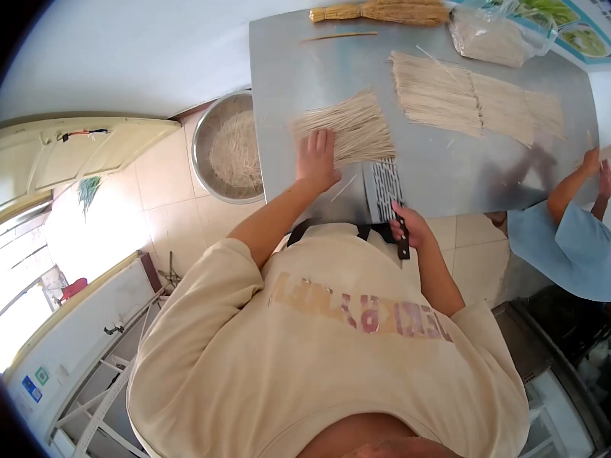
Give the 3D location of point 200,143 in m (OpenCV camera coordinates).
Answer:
(-0.725, -0.574, 1.418)

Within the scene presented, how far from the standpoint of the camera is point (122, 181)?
152.6 cm

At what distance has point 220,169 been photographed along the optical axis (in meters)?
1.36

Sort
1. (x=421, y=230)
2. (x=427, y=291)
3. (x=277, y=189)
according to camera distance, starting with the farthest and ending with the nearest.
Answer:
(x=277, y=189)
(x=421, y=230)
(x=427, y=291)

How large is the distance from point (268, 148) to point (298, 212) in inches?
9.64

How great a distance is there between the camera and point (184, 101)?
1180 mm

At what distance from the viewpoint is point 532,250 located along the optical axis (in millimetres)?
552

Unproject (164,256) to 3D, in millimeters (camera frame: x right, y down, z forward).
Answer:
(-1155, 214, 1664)

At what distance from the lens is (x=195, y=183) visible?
150.0 centimetres

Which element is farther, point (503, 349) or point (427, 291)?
point (427, 291)

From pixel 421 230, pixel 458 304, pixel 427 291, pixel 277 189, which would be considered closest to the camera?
pixel 458 304

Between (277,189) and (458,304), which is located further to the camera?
(277,189)

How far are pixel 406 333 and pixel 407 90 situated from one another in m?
0.58

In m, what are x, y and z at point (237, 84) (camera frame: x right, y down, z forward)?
(-0.424, -0.845, 1.155)

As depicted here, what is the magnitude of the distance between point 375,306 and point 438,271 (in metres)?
0.28

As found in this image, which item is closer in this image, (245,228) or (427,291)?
(245,228)

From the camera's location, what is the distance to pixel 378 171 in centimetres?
58.9

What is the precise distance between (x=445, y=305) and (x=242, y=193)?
4.348 ft

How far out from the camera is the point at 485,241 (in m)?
1.36

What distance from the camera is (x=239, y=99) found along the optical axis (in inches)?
55.29

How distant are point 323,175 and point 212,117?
1.29 meters

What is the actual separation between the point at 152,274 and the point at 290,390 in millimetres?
2054

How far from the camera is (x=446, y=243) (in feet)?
4.77
